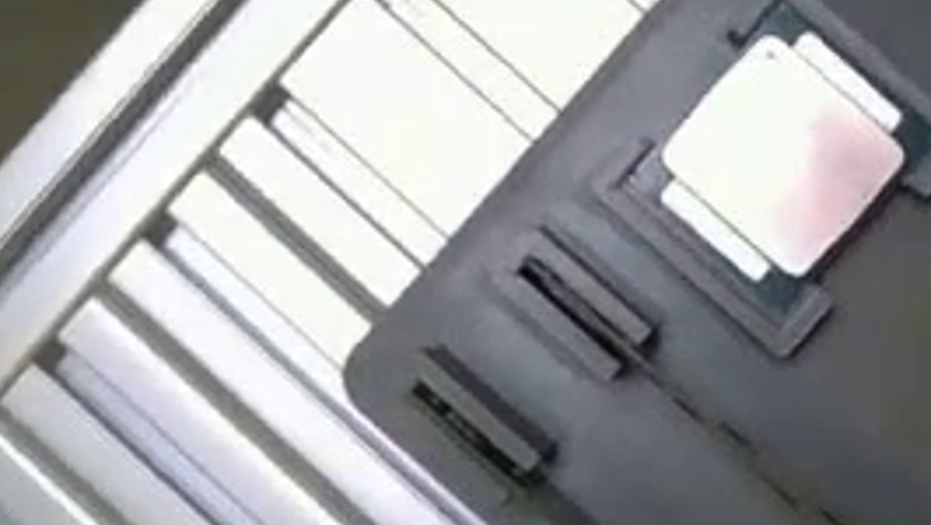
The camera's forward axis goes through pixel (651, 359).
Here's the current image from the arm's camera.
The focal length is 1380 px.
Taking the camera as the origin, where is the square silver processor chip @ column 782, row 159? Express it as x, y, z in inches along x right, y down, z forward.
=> (1.1, -1.7, 11.8)
